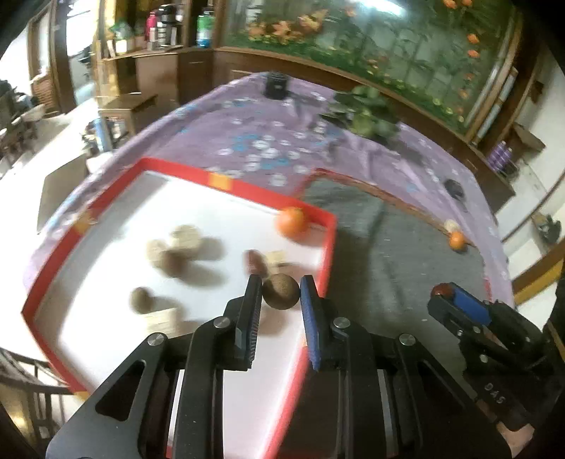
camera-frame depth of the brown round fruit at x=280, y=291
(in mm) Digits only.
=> 117
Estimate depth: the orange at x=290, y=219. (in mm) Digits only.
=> 209
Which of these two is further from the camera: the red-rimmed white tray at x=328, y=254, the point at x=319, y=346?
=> red-rimmed white tray at x=328, y=254
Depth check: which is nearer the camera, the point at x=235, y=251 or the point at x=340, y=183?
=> point at x=235, y=251
